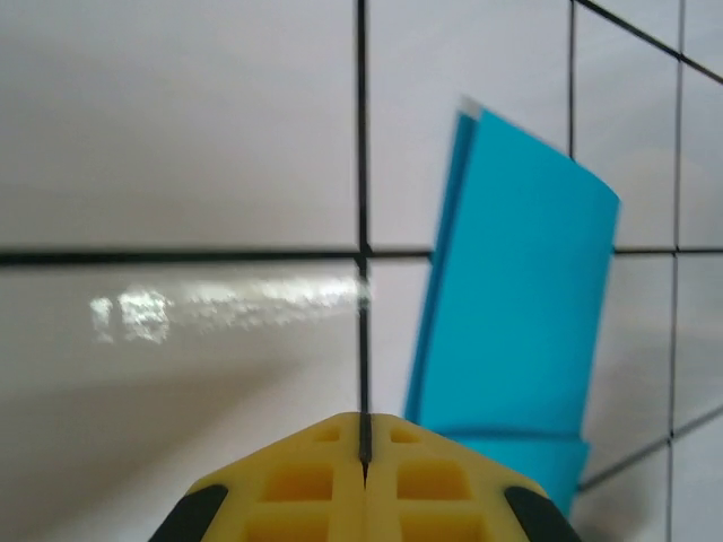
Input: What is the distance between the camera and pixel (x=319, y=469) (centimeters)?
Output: 7.1cm
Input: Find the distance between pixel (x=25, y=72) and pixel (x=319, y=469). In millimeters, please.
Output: 86mm
